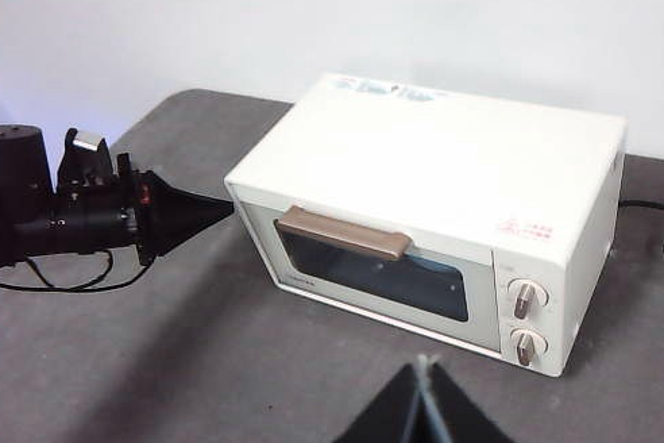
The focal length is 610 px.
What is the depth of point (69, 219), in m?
0.541
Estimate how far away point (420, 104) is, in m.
0.671
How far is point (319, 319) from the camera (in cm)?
74.9
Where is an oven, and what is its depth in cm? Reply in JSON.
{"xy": [454, 141], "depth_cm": 61.9}
